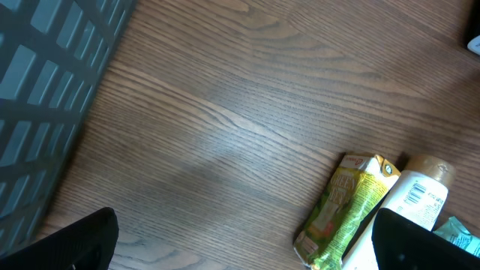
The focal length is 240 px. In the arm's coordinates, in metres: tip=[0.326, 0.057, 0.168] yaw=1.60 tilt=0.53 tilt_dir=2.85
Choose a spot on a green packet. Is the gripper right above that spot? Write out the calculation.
Green packet: pixel (365, 176)
Going straight down, the gripper lands at: (210, 172)
Gap right in the picture ≈ 0.152 m
Gap up in the picture ≈ 0.001 m
Picture right, in the arm's axes = (cos(yaw), sin(yaw)) = (cos(1.60), sin(1.60)) = (-0.029, 1.000)
Picture up, in the arm's axes = (-sin(yaw), cos(yaw)) = (-1.000, -0.029)
Move = gap right × picture right + gap up × picture up = 0.152 × (-0.029, 1.000) + 0.001 × (-1.000, -0.029) = (-0.005, 0.152) m
New position = tip + move = (0.326, 0.057) + (-0.005, 0.152) = (0.321, 0.209) m
Distance to move = √((-0.005)² + 0.152²) = 0.152 m
Lined up (within 0.02 m)? 0.152 ≥ 0.02, so no
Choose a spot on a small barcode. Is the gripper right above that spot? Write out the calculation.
Small barcode: pixel (417, 191)
Going straight down, the gripper lands at: (210, 172)
Gap right in the picture ≈ 0.227 m
Gap up in the picture ≈ -0.019 m
Picture right, in the arm's axes = (cos(yaw), sin(yaw)) = (cos(1.60), sin(1.60)) = (-0.029, 1.000)
Picture up, in the arm's axes = (-sin(yaw), cos(yaw)) = (-1.000, -0.029)
Move = gap right × picture right + gap up × picture up = 0.227 × (-0.029, 1.000) + (-0.019) × (-1.000, -0.029) = (0.012, 0.228) m
New position = tip + move = (0.326, 0.057) + (0.012, 0.228) = (0.338, 0.285) m
Distance to move = √(0.012² + 0.228²) = 0.228 m
Lined up (within 0.02 m)? 0.228 ≥ 0.02, so no
